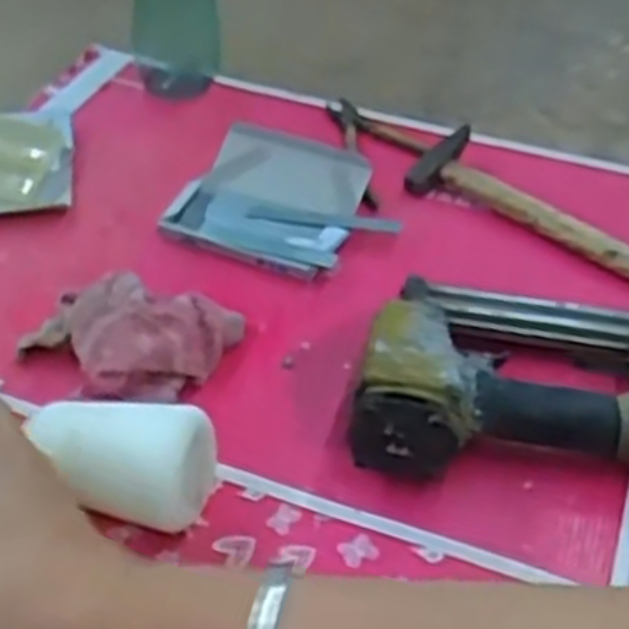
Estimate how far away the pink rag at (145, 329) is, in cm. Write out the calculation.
Opposite edges: (18, 352), (245, 321)
True span: about 14.3 cm
Apparent span = sqrt((245 - 18)^2 + (352 - 321)^2) = 229 px
Focal length: about 1020 px
Depth = focal length * true span / apparent span = 1020 * 14.3 / 229 = 63.7 cm
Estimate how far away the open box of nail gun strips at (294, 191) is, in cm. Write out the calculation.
Opposite edges: (198, 180), (397, 232)
True span: about 15.5 cm
Apparent span = sqrt((397 - 198)^2 + (232 - 180)^2) = 206 px
Depth = focal length * true span / apparent span = 1020 * 15.5 / 206 = 76.7 cm
